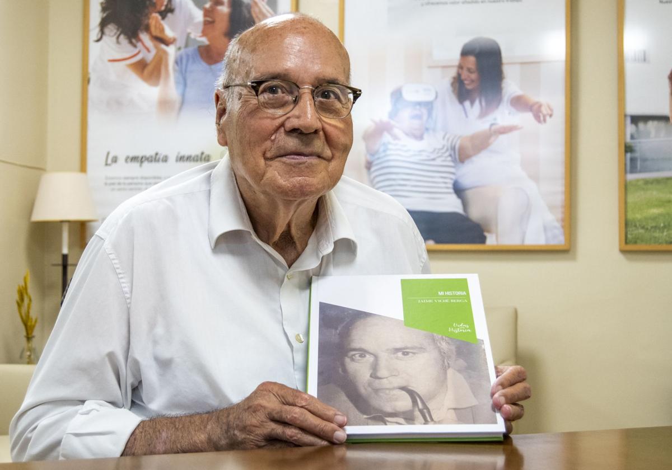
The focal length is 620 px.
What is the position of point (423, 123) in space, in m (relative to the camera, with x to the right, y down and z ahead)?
(0.49, -0.62, 3.46)

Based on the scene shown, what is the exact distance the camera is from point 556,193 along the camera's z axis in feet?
11.1

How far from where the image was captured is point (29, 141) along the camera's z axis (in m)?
3.53

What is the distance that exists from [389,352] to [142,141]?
295 cm

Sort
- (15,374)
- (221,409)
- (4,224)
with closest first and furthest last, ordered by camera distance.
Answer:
(221,409)
(15,374)
(4,224)

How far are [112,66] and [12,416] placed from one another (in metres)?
2.01

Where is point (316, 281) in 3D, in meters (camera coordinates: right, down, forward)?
(-0.04, 0.09, 1.21)

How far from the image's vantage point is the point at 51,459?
3.63ft

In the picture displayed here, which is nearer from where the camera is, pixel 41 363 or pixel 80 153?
pixel 41 363

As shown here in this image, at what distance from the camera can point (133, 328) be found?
3.88 feet

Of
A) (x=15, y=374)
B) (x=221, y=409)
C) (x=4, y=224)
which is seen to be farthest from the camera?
(x=4, y=224)

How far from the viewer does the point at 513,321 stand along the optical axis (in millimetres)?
3146

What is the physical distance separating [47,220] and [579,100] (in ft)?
9.62

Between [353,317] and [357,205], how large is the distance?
461 millimetres

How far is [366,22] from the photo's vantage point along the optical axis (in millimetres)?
3523

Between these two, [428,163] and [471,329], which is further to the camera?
[428,163]

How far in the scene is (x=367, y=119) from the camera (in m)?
3.50

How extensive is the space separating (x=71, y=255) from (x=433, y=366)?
3.14 metres

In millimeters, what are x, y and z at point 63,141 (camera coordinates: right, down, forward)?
(-1616, -553, 3703)

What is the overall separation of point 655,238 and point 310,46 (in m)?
2.76

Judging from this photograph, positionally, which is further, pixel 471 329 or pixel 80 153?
pixel 80 153

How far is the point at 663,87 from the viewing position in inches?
132

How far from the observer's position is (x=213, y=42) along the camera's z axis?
3590 mm
